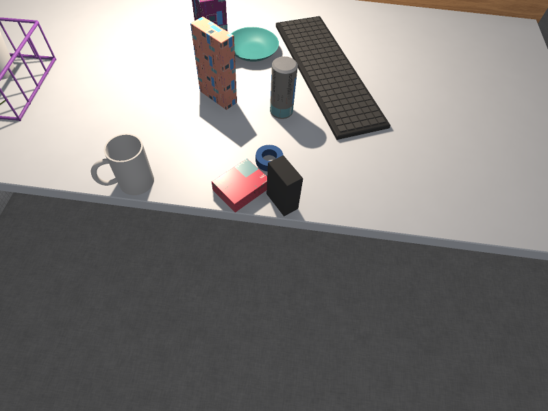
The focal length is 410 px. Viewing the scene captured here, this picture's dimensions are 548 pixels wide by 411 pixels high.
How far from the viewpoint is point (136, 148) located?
786mm

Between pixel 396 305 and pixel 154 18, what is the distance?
4.284ft

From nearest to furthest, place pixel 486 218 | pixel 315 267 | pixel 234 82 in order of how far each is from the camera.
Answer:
pixel 486 218
pixel 234 82
pixel 315 267

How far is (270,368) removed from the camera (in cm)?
146.5

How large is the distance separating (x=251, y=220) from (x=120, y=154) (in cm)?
28.0

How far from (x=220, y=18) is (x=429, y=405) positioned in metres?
1.381

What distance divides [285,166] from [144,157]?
0.852ft

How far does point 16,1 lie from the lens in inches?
45.24

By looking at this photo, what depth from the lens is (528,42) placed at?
1.138 m

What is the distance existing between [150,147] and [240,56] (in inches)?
12.97

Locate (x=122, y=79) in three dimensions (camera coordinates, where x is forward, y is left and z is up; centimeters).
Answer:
(98.8, 36.3, 30.2)

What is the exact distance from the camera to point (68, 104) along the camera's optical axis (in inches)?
36.83

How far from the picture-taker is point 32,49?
995 millimetres

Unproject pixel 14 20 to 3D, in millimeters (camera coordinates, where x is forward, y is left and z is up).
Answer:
(932, 588, 418)

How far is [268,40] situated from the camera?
107.2 cm

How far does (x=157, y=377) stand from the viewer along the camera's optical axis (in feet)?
4.704

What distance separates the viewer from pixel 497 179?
864 millimetres

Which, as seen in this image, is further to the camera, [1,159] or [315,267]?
[315,267]

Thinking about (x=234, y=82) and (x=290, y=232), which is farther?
(x=290, y=232)

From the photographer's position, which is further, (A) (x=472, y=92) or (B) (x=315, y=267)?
(B) (x=315, y=267)

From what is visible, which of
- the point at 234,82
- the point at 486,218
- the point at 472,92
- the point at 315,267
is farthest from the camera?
the point at 315,267

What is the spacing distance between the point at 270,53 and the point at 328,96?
0.206 metres

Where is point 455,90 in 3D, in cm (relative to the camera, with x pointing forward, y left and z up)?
(101.6, -44.9, 28.5)
